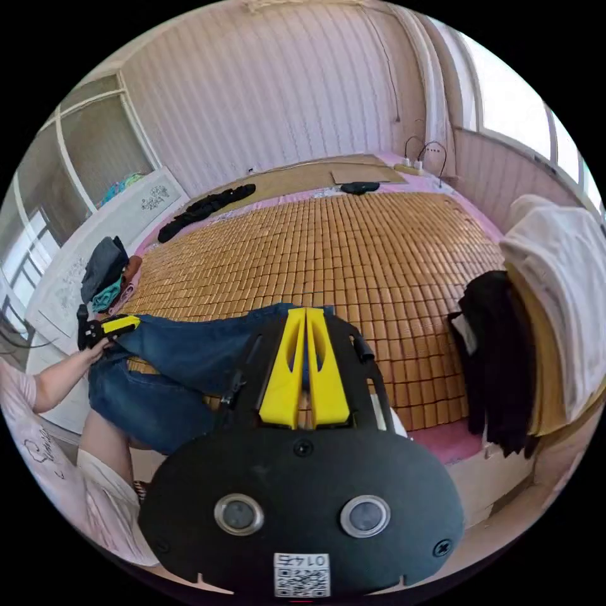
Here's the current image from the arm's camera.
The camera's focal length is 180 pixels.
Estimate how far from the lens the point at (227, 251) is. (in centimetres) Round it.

Approx. 51 cm

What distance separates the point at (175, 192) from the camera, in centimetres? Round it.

Approx. 117 cm

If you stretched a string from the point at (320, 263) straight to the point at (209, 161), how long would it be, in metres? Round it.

Approx. 1.62 m

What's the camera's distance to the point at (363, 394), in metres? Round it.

Approx. 0.06 m

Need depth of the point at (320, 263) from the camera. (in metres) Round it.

Approx. 0.38 m

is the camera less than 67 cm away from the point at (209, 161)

No

